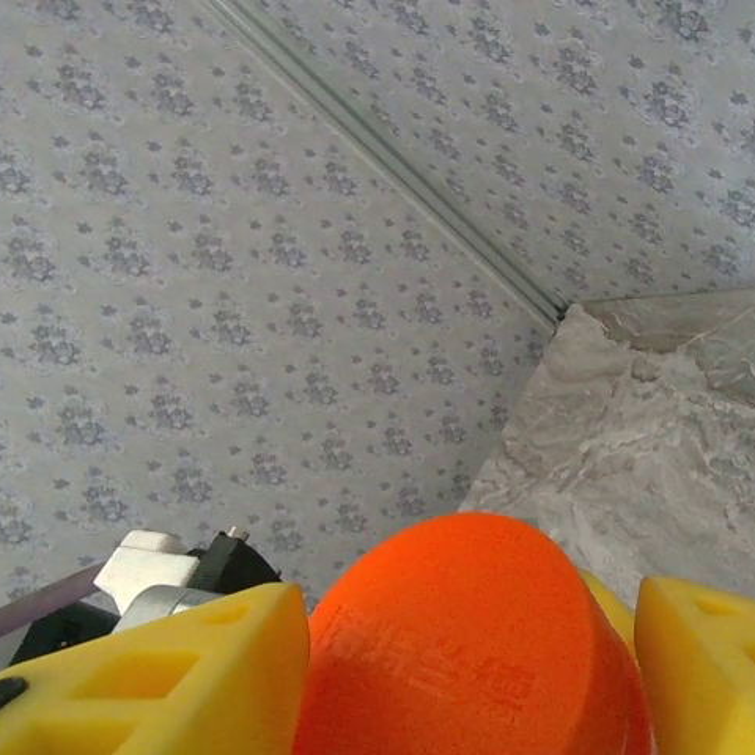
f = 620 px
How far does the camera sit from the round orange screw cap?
88 mm.
